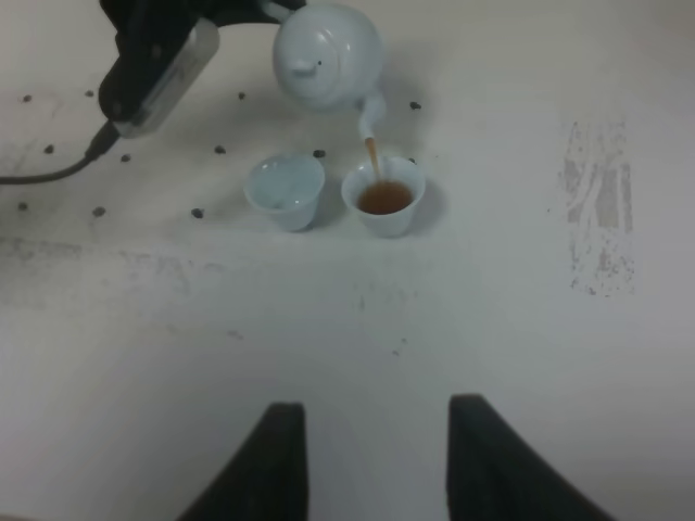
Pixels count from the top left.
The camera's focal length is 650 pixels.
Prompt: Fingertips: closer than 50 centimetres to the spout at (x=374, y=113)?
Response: Yes

